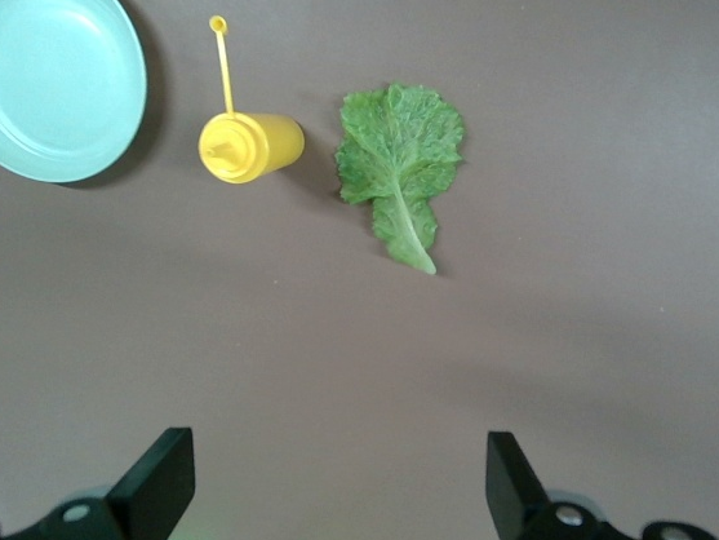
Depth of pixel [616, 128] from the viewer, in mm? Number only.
431
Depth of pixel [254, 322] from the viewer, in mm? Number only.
523
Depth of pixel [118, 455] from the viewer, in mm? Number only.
587
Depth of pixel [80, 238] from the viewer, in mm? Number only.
522
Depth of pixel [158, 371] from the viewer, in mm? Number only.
552
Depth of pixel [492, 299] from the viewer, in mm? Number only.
486
